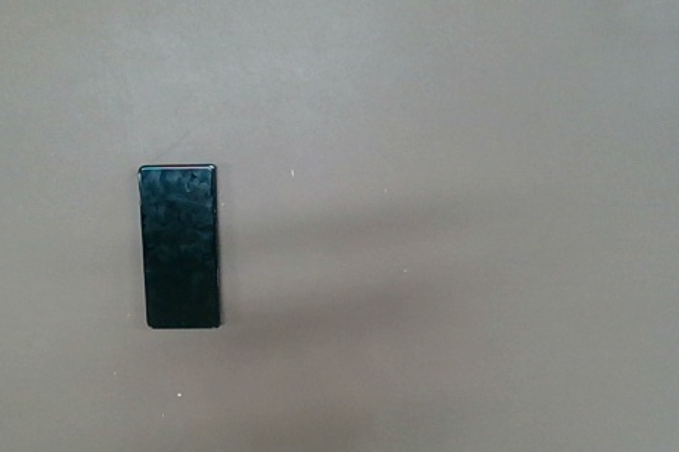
### To grasp the black phone, what opening width is needed, in inches? Round it. Just the number.
3

### The black phone — how long is it, in inches? Round it. Just the number.
6

### Give me the depth of the black phone. Use inches. Round it. Just the number.
21

